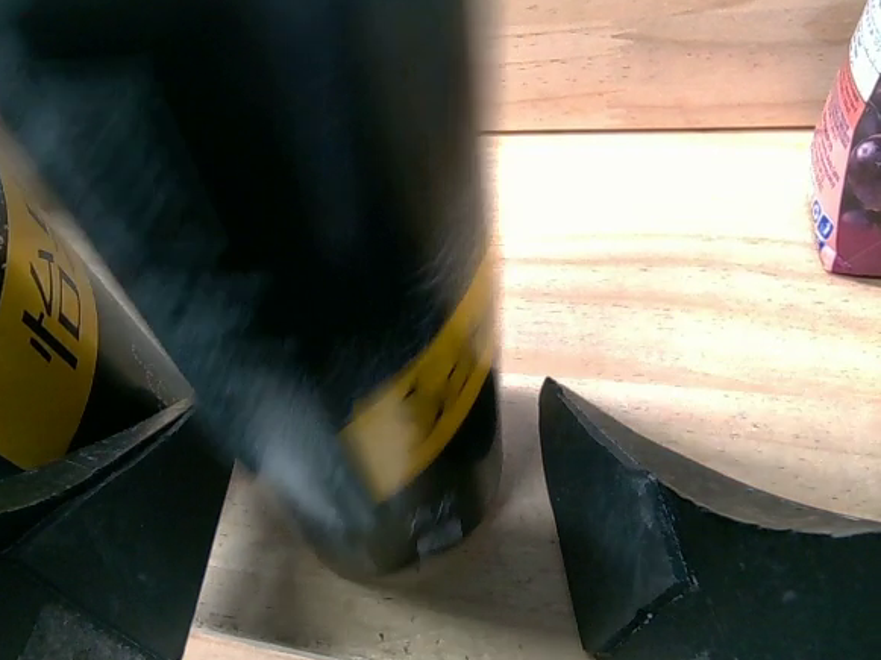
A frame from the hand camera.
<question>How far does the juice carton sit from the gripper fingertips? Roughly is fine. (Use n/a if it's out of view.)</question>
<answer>5 inches</answer>
